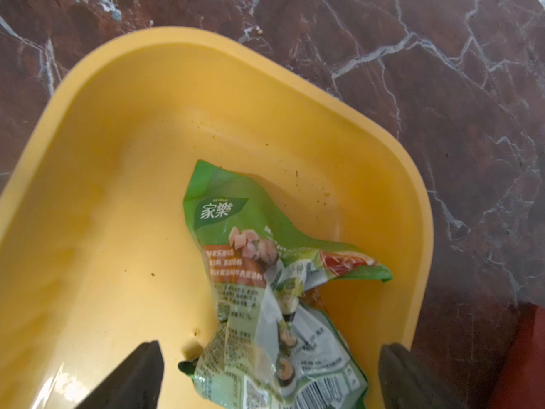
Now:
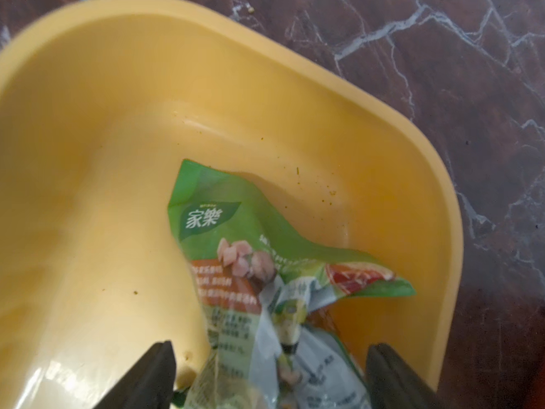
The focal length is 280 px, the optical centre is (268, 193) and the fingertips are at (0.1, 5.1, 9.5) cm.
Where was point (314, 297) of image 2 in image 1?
[309, 277]
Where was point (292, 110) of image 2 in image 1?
[295, 123]
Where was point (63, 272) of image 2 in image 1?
[91, 253]
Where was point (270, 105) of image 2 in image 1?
[276, 118]
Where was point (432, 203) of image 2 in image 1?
[409, 204]
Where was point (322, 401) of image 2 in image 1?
[313, 364]
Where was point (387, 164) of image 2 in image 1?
[373, 171]
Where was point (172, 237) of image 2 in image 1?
[187, 227]
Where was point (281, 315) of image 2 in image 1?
[282, 291]
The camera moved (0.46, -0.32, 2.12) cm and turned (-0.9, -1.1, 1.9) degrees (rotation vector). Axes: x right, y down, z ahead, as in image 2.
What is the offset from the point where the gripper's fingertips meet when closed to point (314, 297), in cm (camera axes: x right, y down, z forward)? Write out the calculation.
Match in image 1: (309, 277)
Lens distortion: small
Corrected for the turn = (309, 277) rotated by (0.9, 1.1, -1.9) degrees = (317, 271)
Shift in y = 271 − 297 = -26 px
Pixels from centre = 271 − 193 = 78 px
Depth = (focal length × move down − pixels from centre × move ahead) ÷ shift = (280 × (-0.32) − 78 × 2.12) ÷ (-26) = (-89.6 − 165.36) ÷ (-26) = -254.96 ÷ (-26) = 9.8 cm
Right of the camera ≈ 1.6 cm
Down from the camera ≈ 3.4 cm
Offset = (right, down, depth) − fingertips = (1.6, 3.4, 9.8) − (0.1, 5.1, 9.5) = (1.5, -1.7, 0.3) cm
Would the fingertips close on that exact spot? maybe
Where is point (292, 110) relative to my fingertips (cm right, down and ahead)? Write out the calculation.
Match in image 1: (295, 123)
Lens distortion: small
Corrected for the turn = (295, 123) rotated by (0.9, 1.1, -1.9) degrees = (298, 117)
Shift in y = 117 − 110 = 7 px, too small to triangulate
Depth by eye ≈ 11.5 cm
Right of the camera ≈ 1.0 cm
Down from the camera ≈ -3.2 cm
Offset = (right, down, depth) − fingertips = (1.0, -3.2, 11.5) − (0.1, 5.1, 9.5) = (0.9, -8.3, 2.0) cm
Would the fingertips close on that exact spot? no
